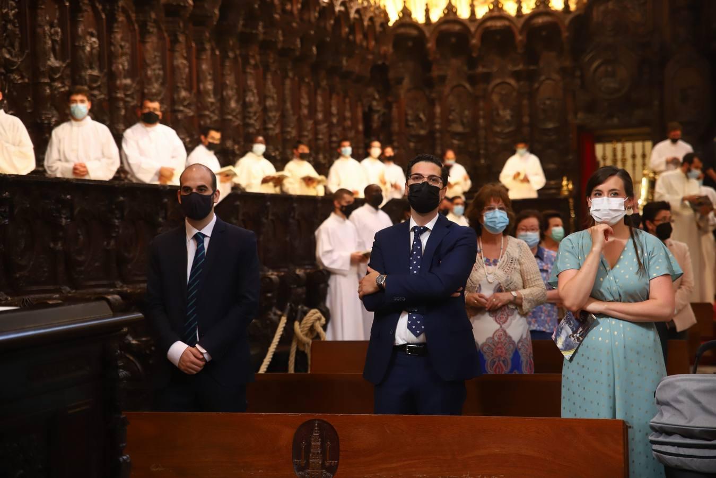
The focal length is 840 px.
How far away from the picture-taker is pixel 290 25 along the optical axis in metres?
13.9

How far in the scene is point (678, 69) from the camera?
1650cm

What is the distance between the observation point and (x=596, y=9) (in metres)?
17.4

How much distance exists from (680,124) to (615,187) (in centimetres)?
1387

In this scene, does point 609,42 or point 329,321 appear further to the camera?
point 609,42

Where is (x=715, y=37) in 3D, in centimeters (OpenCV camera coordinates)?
(683, -383, 1609)

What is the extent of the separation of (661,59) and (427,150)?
5.06 metres

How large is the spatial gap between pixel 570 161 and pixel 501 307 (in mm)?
13358

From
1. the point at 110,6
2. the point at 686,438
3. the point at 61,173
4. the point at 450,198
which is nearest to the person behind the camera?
the point at 686,438

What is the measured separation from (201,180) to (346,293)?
5.78 meters

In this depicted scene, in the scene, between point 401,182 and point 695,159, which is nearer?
point 695,159

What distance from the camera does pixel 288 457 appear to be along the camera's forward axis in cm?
333

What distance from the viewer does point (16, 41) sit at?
30.1 feet

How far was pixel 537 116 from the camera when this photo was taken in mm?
17812

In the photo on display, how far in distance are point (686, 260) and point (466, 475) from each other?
3884mm

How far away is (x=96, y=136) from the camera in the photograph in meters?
9.09

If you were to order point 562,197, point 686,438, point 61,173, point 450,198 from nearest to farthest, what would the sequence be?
point 686,438
point 61,173
point 450,198
point 562,197

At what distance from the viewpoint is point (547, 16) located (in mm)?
17281

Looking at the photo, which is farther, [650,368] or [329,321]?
[329,321]

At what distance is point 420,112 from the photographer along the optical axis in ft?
60.3

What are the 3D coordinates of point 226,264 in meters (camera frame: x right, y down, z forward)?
(-0.62, 0.12, 3.95)

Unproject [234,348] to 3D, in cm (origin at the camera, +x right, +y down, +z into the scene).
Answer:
(-58, 51, 392)

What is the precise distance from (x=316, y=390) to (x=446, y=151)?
12.7m
